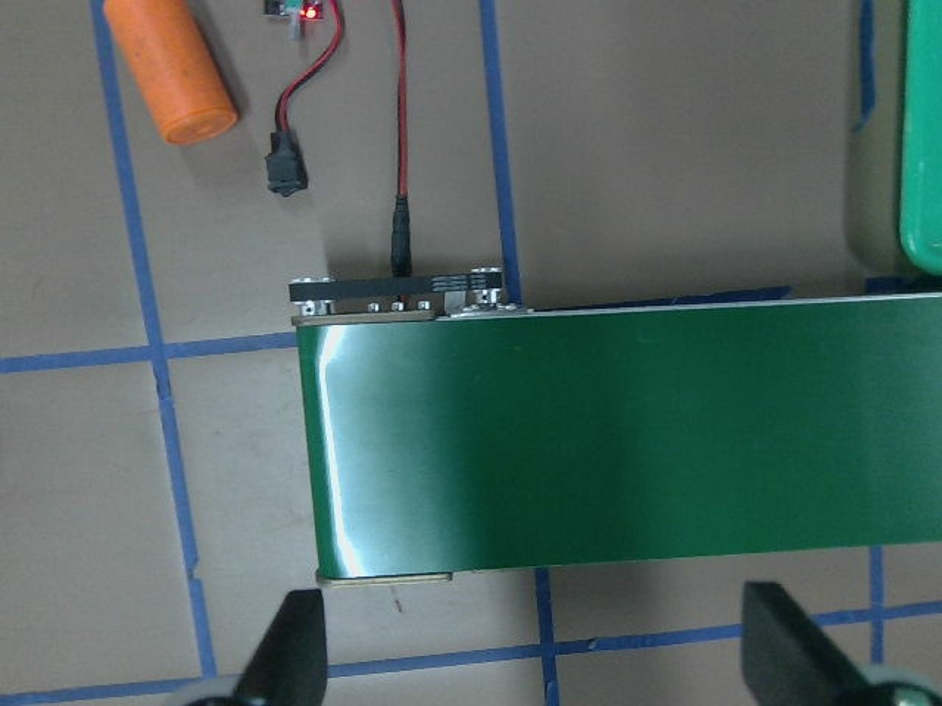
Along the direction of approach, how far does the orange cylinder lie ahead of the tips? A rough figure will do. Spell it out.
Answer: twenty-five centimetres
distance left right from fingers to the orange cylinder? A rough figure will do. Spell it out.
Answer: left nineteen centimetres
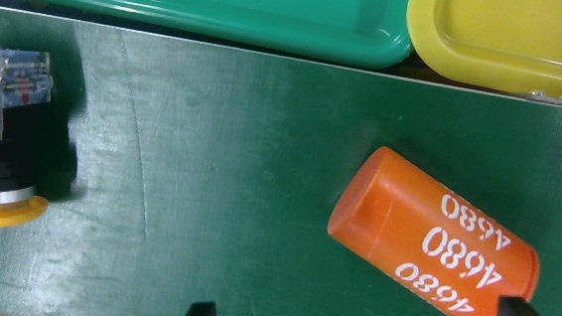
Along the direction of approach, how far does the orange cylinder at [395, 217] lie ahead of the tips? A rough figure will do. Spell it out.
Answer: three centimetres
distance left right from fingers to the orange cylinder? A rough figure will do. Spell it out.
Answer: right two centimetres
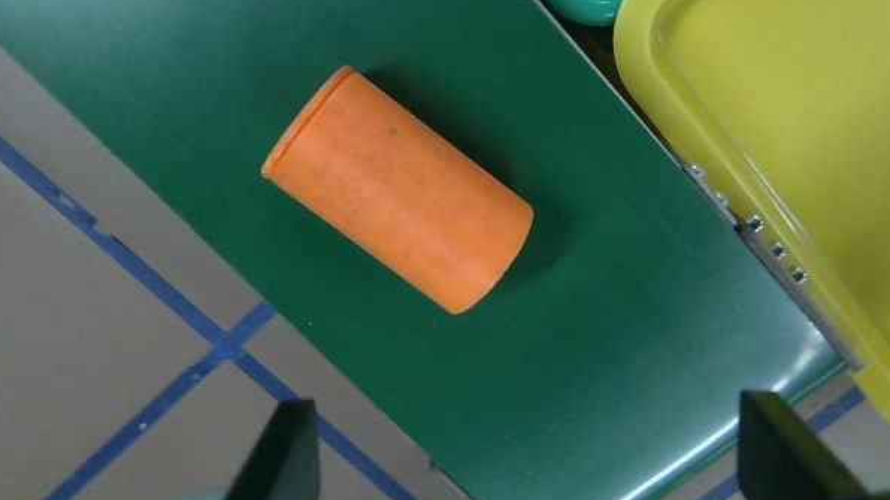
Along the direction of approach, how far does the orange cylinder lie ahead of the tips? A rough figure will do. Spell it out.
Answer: six centimetres
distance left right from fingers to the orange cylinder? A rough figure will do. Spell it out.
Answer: left five centimetres
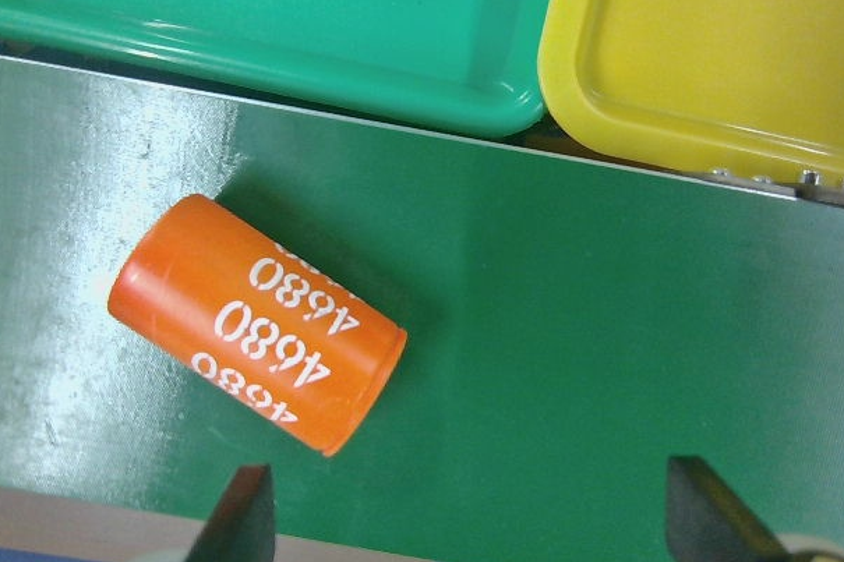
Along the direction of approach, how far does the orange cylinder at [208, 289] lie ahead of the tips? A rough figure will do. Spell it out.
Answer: three centimetres
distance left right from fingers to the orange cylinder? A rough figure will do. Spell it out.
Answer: left seven centimetres
